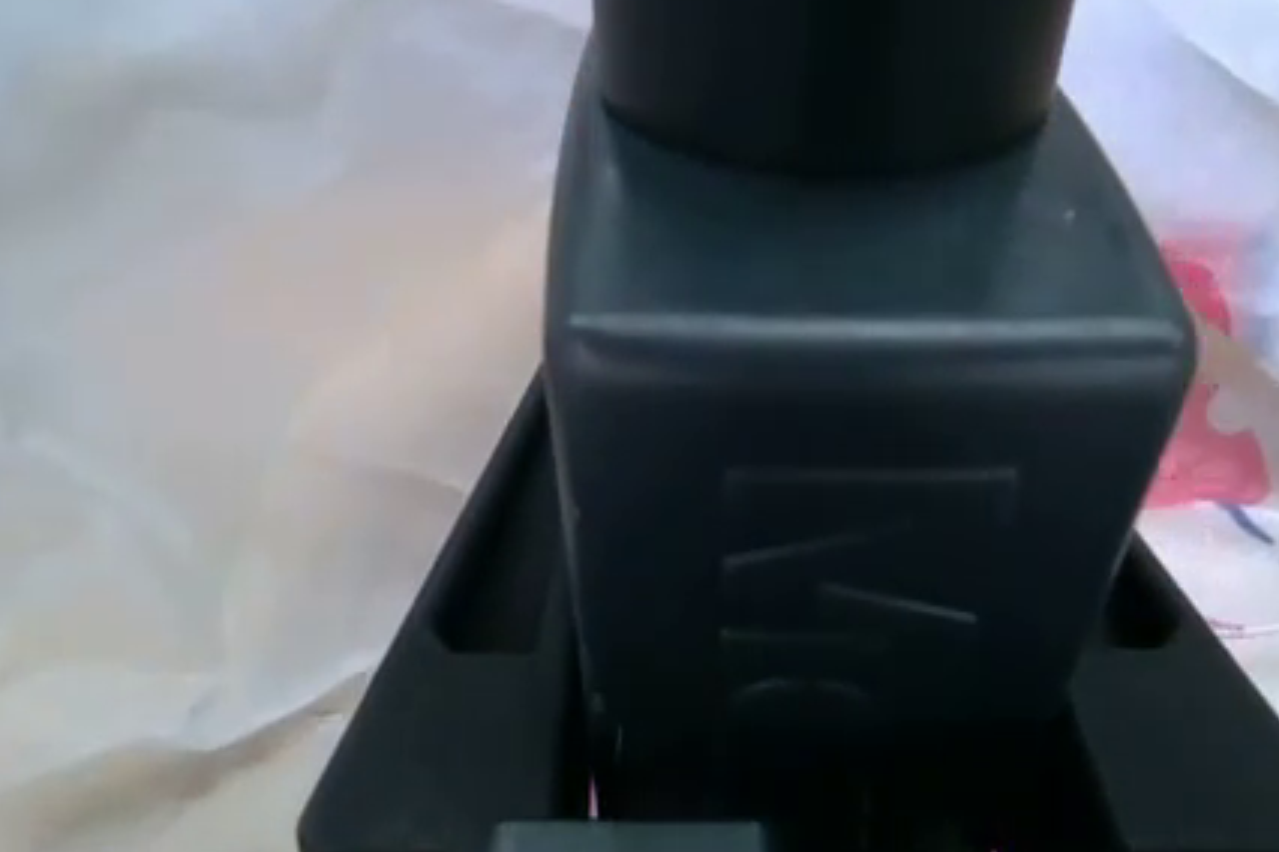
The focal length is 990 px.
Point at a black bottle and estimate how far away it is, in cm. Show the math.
Position in the image: (872, 340)
Opposite edges: (547, 304), (1181, 304)
Span in the image = 1181 − 547 = 634 px
Actual span ≈ 3.5 cm
Depth = focal length × actual span ÷ span in the image = 990 × 3.5 ÷ 634 = 5.5 cm
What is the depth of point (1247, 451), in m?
0.18
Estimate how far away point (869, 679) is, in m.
0.07
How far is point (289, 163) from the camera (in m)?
0.15
